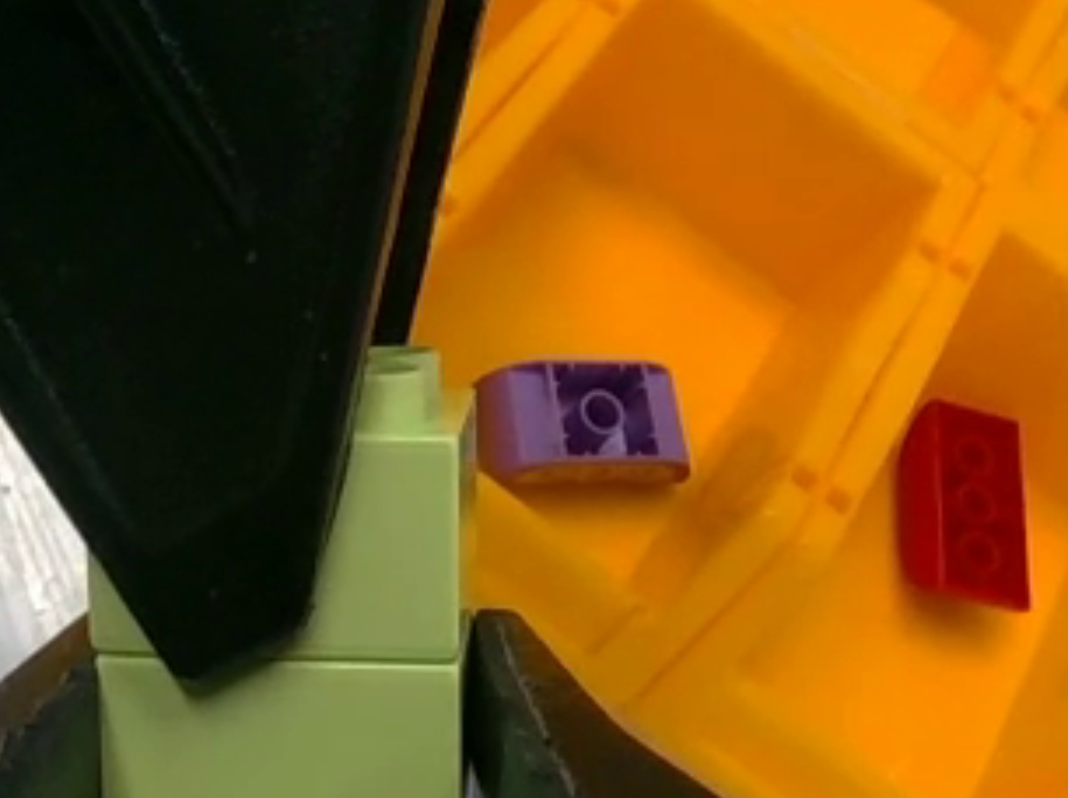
If the red brick at [964, 502] stays put, which way does the purple brick at [583, 421] go to reach it, right or left?
Answer: right
Would a 53 mm gap between the fingers be too small for the red brick at [964, 502]?
Answer: no
